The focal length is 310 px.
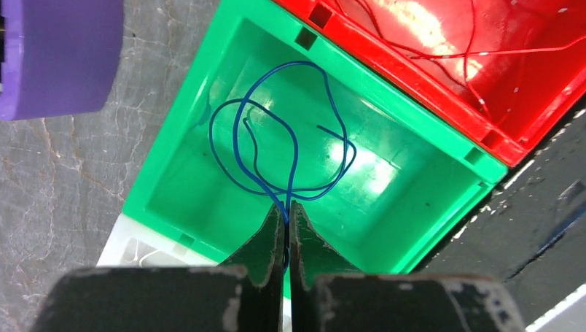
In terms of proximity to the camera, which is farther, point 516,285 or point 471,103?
point 516,285

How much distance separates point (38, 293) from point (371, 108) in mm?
336

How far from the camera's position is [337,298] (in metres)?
0.032

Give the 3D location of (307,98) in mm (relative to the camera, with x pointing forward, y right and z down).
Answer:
(205, 10, -43)

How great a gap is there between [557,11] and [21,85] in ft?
0.948

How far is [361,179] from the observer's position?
22.7 centimetres

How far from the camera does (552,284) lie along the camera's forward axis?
25.3 cm

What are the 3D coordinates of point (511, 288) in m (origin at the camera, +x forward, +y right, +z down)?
(0.256, 0.180, 0.101)

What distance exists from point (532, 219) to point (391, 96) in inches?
7.46

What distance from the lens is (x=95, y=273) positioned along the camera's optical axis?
0.109 ft

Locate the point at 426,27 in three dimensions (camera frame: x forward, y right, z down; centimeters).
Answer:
(18.8, 8.0, -8.3)

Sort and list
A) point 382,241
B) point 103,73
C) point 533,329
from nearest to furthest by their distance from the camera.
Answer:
point 103,73
point 382,241
point 533,329

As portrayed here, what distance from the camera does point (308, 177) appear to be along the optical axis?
0.226 meters

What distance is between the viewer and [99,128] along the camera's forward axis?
222 mm

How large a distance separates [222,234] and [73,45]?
0.426 feet

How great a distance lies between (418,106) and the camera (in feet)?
0.427

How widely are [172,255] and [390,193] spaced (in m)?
0.153

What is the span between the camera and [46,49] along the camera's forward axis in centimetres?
15.4

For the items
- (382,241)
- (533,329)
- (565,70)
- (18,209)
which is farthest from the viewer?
(533,329)

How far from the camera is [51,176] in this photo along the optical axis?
0.239 m

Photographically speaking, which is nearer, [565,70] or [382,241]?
[565,70]

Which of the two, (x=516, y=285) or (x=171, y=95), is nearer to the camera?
(x=171, y=95)

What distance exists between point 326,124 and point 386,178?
60 millimetres
